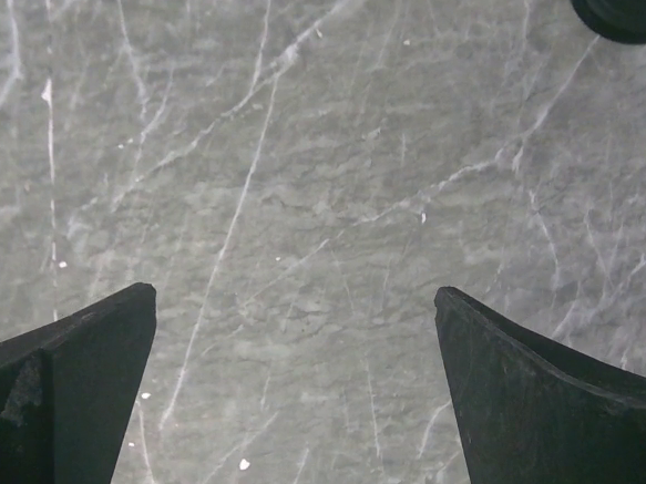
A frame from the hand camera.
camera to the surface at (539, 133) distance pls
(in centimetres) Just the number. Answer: 40.6
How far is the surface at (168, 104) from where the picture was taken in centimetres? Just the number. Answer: 43.2
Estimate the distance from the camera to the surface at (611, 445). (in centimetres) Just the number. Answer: 6.2
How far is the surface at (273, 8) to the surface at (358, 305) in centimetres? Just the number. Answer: 27.5
